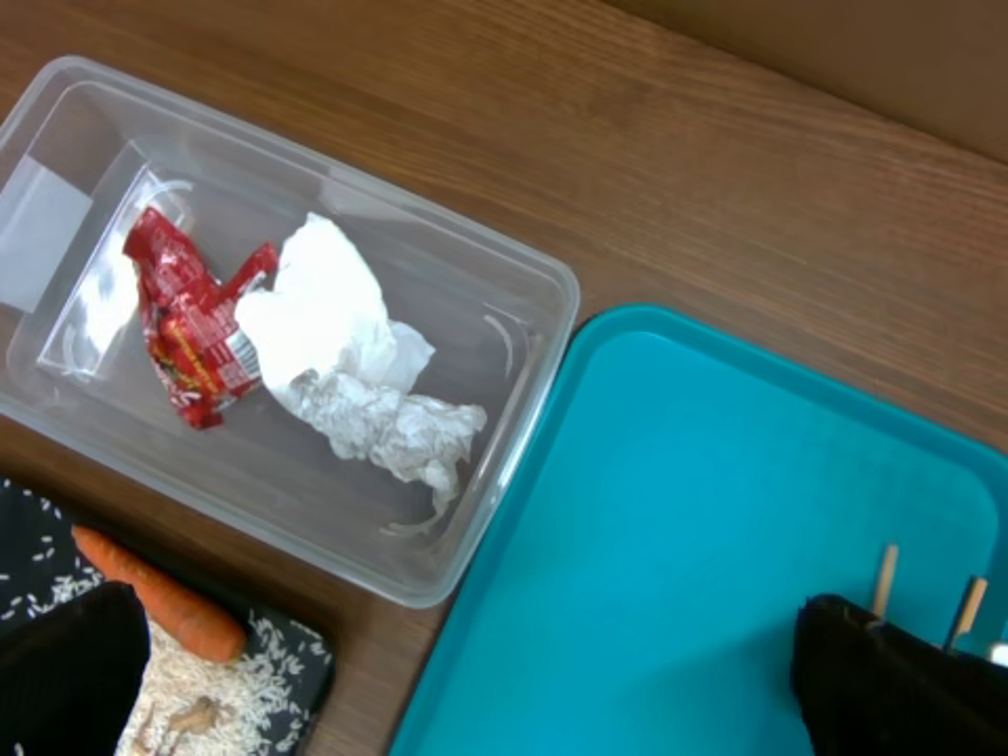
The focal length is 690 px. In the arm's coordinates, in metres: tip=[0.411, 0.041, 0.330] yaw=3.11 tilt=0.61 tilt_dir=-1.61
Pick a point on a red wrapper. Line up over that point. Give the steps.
Red wrapper: pixel (202, 349)
Going straight down, the gripper lands at: (464, 520)
Error right in the image ≈ -0.158 m
Error up in the image ≈ 0.099 m
Image right, in the arm's axes = (cos(yaw), sin(yaw)) = (cos(3.11), sin(3.11)) = (-1.000, 0.032)
Image up, in the arm's axes = (-sin(yaw), cos(yaw)) = (-0.032, -1.000)
Move = error right * image right + error up * image up = -0.158 * (-1.000, 0.032) + 0.099 * (-0.032, -1.000) = (0.155, -0.104) m
Target = tip + move = (0.411, 0.041) + (0.155, -0.104) = (0.566, -0.063) m
Distance to move = sqrt(0.155^2 + (-0.104)^2) = 0.187 m
Lined up already (within 0.02 m)? 0.187 >= 0.02, so no
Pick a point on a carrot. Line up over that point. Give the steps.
Carrot: pixel (198, 622)
Going straight down, the gripper lands at: (464, 520)
Error right in the image ≈ -0.155 m
Error up in the image ≈ -0.061 m
Image right, in the arm's axes = (cos(yaw), sin(yaw)) = (cos(3.11), sin(3.11)) = (-1.000, 0.032)
Image up, in the arm's axes = (-sin(yaw), cos(yaw)) = (-0.032, -1.000)
Move = error right * image right + error up * image up = -0.155 * (-1.000, 0.032) + (-0.061) * (-0.032, -1.000) = (0.157, 0.056) m
Target = tip + move = (0.411, 0.041) + (0.157, 0.056) = (0.568, 0.097) m
Distance to move = sqrt(0.157^2 + 0.056^2) = 0.167 m
Lined up already (within 0.02 m)? 0.167 >= 0.02, so no
